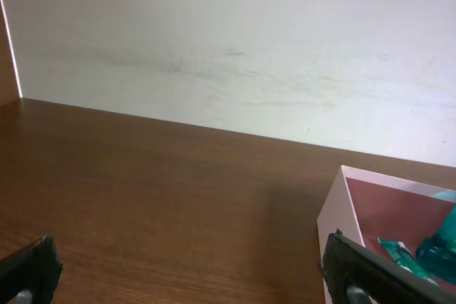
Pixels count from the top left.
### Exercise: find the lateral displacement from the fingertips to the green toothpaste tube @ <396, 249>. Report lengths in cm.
right: 25.1 cm

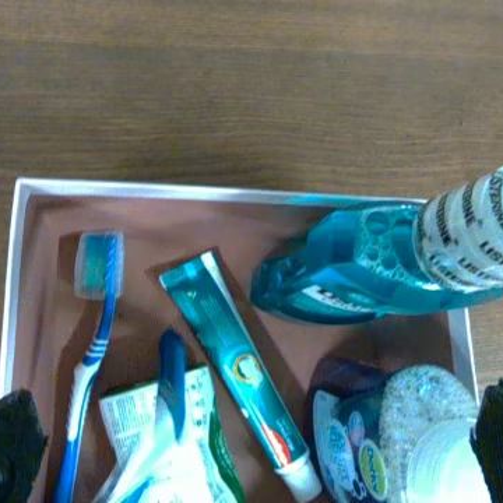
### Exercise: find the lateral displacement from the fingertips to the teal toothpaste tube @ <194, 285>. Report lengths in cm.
left: 3.8 cm

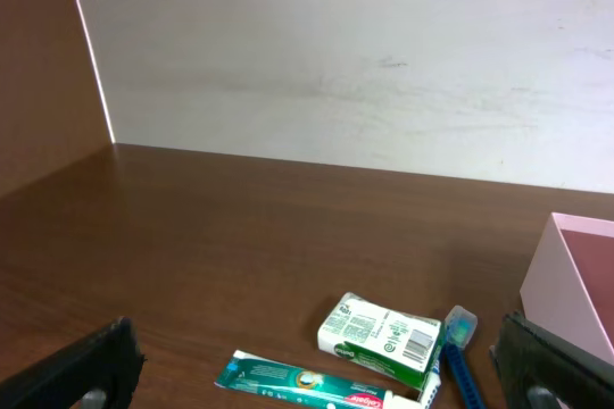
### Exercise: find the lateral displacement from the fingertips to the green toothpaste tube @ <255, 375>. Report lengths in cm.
left: 4.7 cm

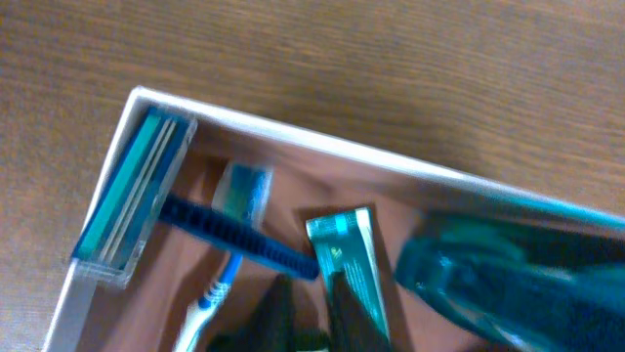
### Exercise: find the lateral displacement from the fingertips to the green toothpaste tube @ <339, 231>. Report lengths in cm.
right: 1.4 cm

